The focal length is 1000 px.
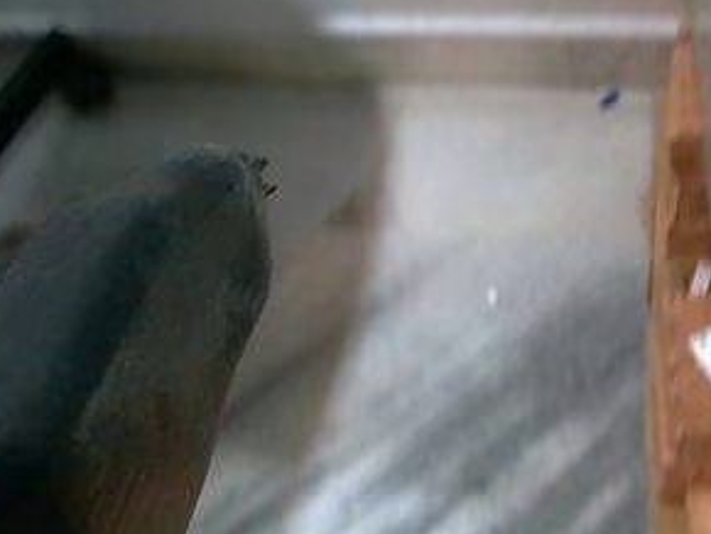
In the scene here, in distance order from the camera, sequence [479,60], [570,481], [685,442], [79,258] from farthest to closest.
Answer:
1. [479,60]
2. [570,481]
3. [685,442]
4. [79,258]

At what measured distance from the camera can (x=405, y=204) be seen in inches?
37.25

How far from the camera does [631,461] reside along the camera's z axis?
79.5 centimetres

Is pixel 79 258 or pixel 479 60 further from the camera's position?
pixel 479 60

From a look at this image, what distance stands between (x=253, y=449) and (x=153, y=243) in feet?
2.699

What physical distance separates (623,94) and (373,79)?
25.2 cm

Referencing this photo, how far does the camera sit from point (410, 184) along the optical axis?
3.132ft

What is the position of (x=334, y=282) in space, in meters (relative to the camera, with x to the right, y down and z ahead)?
(-0.016, 0.013, 0.930)

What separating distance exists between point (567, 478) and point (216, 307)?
75.6 cm

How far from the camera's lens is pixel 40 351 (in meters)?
0.068

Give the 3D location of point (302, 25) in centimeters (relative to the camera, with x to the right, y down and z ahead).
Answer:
(-5.1, -23.3, 97.3)

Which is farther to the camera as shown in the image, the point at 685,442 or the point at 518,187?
the point at 518,187

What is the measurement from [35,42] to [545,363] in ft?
1.990

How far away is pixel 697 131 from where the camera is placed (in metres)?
0.684

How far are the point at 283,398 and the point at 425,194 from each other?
0.222 metres

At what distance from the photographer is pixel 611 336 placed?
2.764ft

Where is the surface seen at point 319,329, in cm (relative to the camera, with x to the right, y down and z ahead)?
(-2.8, 5.4, 91.4)

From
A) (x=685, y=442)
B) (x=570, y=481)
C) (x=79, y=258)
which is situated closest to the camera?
(x=79, y=258)

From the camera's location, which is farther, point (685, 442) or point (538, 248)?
point (538, 248)

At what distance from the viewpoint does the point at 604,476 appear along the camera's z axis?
79.6cm

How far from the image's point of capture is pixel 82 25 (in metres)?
1.042

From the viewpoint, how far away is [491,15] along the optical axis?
2.988 feet

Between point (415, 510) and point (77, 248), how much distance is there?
2.544 ft
